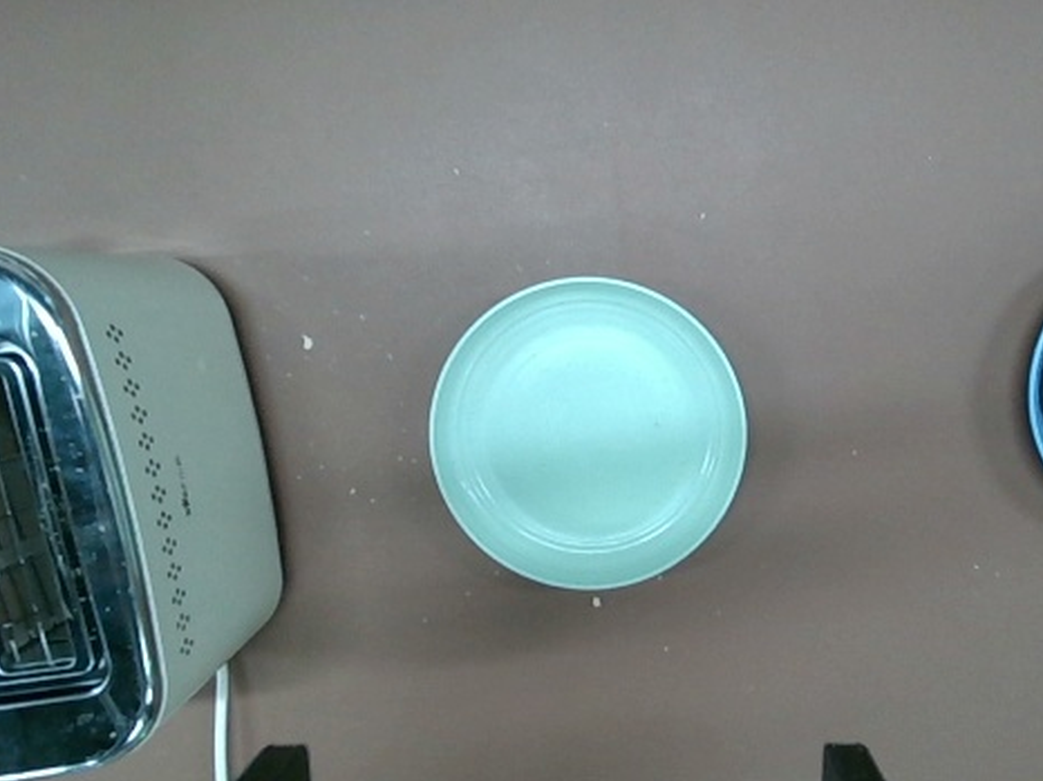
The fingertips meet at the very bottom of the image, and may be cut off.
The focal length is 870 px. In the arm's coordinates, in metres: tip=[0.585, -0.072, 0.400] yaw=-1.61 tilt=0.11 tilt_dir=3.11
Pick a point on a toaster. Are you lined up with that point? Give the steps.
Toaster: at (77, 408)
Where the gripper would land: (608, 409)
Gap right in the picture ~ -0.230 m
Gap up in the picture ~ 0.034 m
Picture right, in the arm's axes = (cos(yaw), sin(yaw)) = (cos(-1.61), sin(-1.61)) = (-0.039, -0.999)
Picture up, in the arm's axes = (-sin(yaw), cos(yaw)) = (0.999, -0.039)
Move = gap right * picture right + gap up * picture up = -0.230 * (-0.039, -0.999) + 0.034 * (0.999, -0.039) = (0.043, 0.228) m
Goal = tip + move = (0.585, -0.072) + (0.043, 0.228) = (0.628, 0.156) m
Length of the move = sqrt(0.043**2 + 0.228**2) = 0.232 m
Lined up (within 0.02 m)? 0.232 >= 0.02, so no
